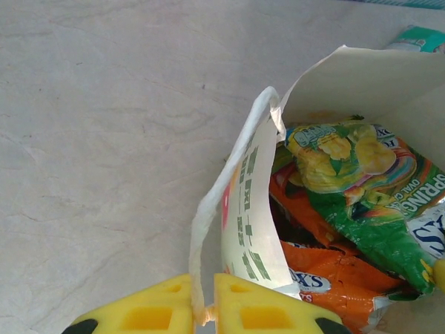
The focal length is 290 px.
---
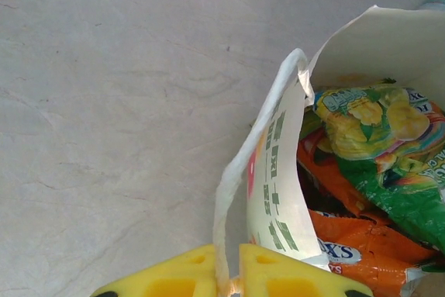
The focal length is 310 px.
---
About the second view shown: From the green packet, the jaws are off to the left as seen in the photo.
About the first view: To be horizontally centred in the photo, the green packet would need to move left.
